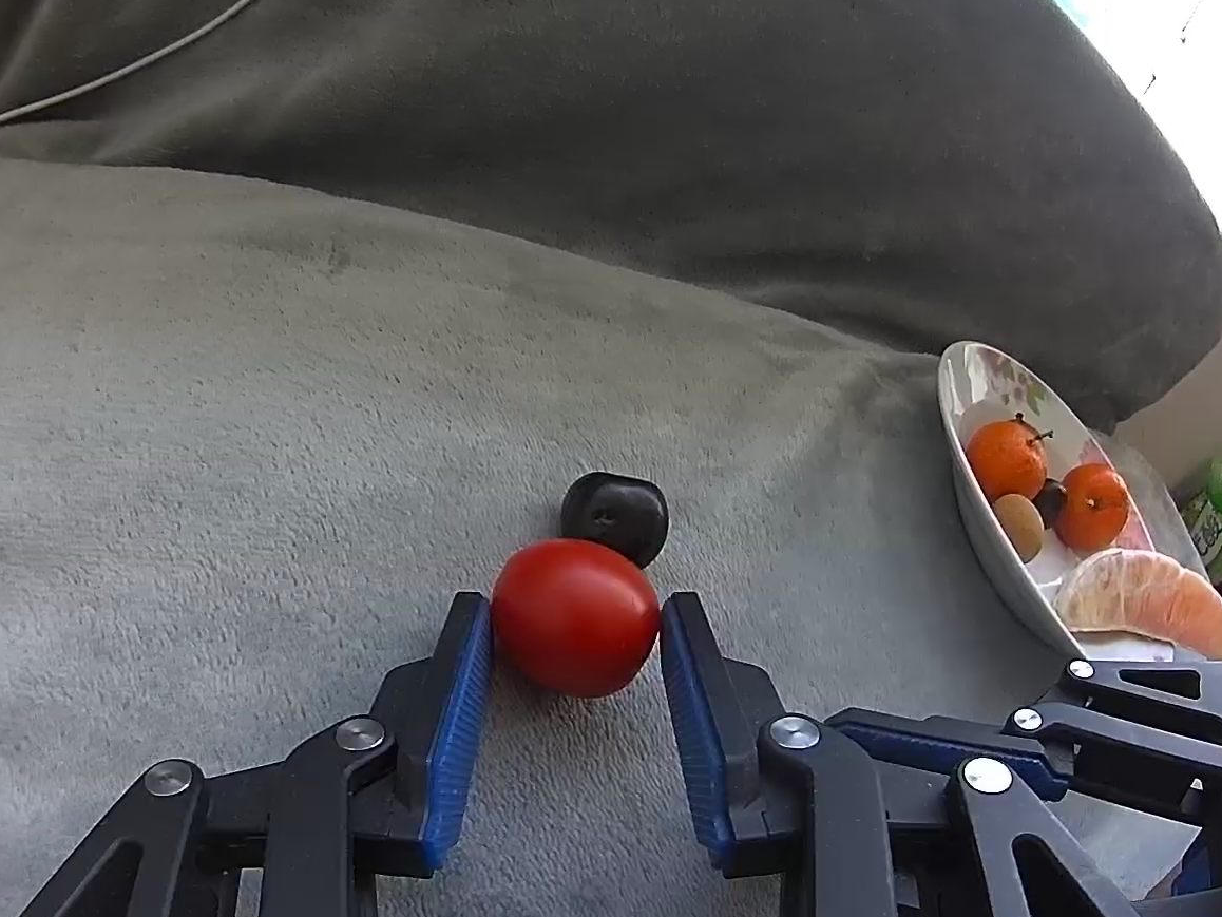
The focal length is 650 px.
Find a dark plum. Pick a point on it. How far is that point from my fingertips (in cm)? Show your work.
Where the fingertips would meet: pixel (577, 614), depth ≈ 13.1 cm
Dark plum: pixel (615, 515), depth ≈ 14.2 cm
Ahead = object depth − fingertip depth = 14.2 − 13.1 = 1.1 cm
Right of the fingertips ≈ 0.8 cm
Down from the fingertips ≈ -1.9 cm
Straight-line distance = √(ahead² + right² + down²) = √(1.1² + 0.8² + (-1.9)²) = 2.3 cm
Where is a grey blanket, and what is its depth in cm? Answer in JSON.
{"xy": [115, 481], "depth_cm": 11.3}
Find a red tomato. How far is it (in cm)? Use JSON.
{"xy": [575, 615], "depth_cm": 11.2}
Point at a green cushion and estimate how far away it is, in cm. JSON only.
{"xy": [695, 58], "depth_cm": 20.2}
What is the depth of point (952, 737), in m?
0.112
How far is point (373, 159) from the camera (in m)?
0.212
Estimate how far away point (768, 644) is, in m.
0.155
